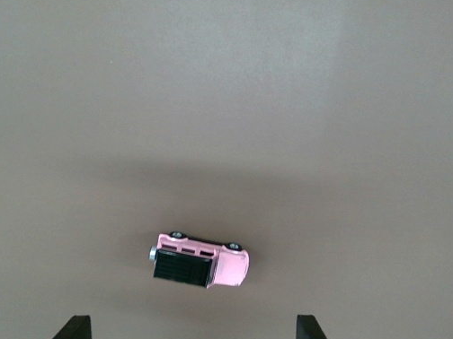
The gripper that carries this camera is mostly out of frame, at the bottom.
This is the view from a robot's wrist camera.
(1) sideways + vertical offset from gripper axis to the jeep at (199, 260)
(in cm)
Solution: 1.2 centimetres to the left, then 4.9 centimetres down
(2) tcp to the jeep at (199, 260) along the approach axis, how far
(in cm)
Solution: 27.0 centimetres
